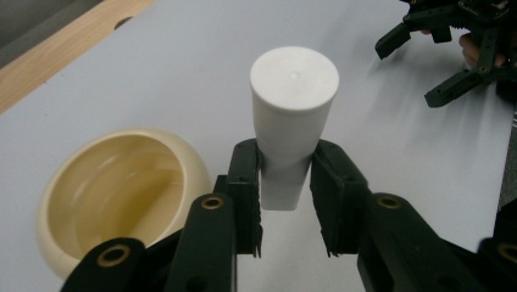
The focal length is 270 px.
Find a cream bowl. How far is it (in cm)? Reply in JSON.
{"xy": [115, 187], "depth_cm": 20.2}
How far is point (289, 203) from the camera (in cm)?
13.8
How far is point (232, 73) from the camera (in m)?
0.33
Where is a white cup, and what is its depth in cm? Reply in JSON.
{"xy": [290, 116], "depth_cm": 7.0}
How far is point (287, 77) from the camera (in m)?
0.07
